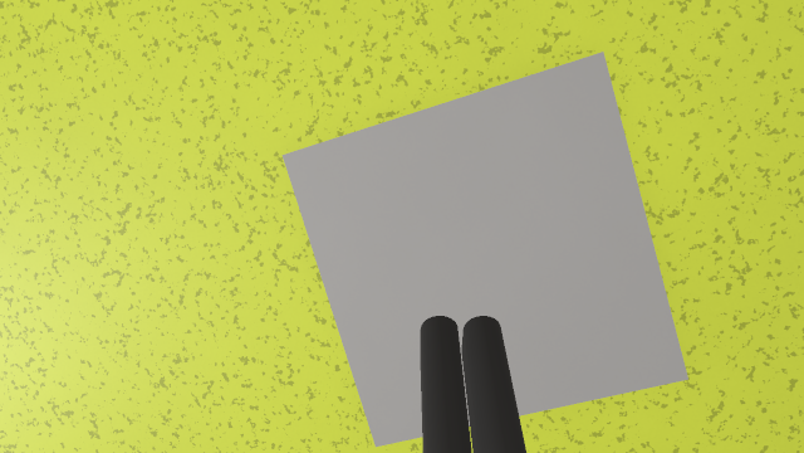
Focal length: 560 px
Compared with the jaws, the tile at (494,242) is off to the right.
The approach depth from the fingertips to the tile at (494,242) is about 52 mm.
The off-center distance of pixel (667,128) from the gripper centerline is 58 mm right.
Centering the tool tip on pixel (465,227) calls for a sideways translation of 7 mm right.
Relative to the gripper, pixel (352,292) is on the left.
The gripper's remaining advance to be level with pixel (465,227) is 55 mm.
